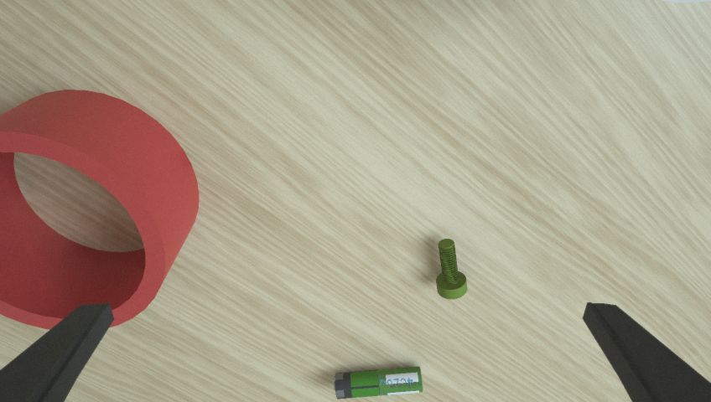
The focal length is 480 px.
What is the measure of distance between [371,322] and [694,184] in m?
0.173

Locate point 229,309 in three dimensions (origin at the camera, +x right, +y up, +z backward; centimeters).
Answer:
(-6.9, -5.9, -26.4)

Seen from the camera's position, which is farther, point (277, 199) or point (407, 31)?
point (277, 199)

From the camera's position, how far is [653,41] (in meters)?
0.196

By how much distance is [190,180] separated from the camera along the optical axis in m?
0.217

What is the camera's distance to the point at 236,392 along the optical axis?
0.297m

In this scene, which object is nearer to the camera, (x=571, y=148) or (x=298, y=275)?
(x=571, y=148)

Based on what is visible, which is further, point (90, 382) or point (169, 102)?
point (90, 382)

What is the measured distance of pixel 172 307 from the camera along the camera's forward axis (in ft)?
0.863

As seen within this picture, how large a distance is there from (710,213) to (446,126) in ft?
0.460

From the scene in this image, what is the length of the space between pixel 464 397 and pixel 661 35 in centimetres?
22.3

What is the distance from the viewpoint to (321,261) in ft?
0.815

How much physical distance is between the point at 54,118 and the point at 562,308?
0.255 m

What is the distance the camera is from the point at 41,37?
19.3cm

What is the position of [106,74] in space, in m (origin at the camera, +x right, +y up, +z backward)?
(-0.103, 0.053, -0.200)

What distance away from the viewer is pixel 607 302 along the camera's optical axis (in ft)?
0.864

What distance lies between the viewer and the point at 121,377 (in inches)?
11.39

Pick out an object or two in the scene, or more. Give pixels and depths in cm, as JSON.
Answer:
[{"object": "battery", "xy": [378, 383], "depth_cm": 27.6}, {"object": "bolt", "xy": [449, 274], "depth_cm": 24.0}]
